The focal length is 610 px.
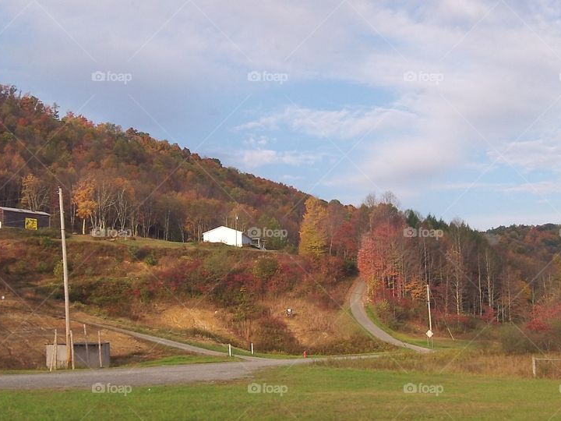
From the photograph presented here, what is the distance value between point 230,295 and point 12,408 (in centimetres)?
6569

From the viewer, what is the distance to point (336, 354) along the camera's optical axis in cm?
5809

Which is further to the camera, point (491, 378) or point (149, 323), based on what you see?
point (149, 323)

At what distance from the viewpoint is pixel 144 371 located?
93.6ft

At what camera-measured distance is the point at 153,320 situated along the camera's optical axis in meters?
67.9

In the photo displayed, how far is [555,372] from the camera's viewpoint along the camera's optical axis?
28.9 m

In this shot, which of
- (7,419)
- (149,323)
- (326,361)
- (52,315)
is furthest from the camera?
(149,323)

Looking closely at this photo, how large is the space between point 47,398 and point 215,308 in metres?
59.7

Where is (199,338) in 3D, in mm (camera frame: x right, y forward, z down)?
(-7535, 56242, 11854)

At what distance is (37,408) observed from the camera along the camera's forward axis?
13105 mm

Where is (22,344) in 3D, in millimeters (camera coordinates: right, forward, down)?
(-18113, 42240, 9407)

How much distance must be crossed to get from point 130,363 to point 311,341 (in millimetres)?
35059

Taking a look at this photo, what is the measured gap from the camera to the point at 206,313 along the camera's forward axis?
72.3 metres

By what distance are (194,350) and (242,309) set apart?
30.1 m

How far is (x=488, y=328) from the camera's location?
45.1 meters

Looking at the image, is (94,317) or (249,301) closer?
(94,317)

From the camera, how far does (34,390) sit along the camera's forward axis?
1721cm

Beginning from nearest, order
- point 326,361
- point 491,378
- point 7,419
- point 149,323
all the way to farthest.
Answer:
point 7,419 < point 491,378 < point 326,361 < point 149,323

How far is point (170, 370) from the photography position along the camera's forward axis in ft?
94.9

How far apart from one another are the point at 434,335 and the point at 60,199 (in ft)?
176

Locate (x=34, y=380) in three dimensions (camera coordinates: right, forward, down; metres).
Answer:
(-8.95, 21.89, 6.18)

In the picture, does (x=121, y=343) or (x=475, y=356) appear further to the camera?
(x=121, y=343)

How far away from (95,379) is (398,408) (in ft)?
41.2
